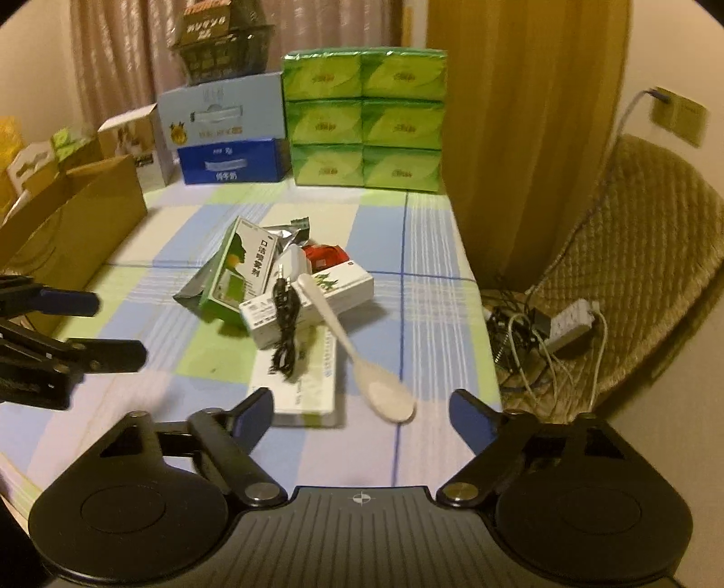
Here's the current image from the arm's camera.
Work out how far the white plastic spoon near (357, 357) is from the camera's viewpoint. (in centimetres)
Its depth is about 30.1 centimetres.

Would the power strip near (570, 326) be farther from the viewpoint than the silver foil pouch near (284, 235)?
Yep

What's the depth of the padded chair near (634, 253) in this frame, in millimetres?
Maybe 514 millimetres.

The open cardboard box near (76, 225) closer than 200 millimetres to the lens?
Nope

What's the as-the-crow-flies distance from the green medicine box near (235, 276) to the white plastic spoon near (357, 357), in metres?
approx 0.150 metres

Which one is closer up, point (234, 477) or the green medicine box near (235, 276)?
Point (234, 477) is nearer.

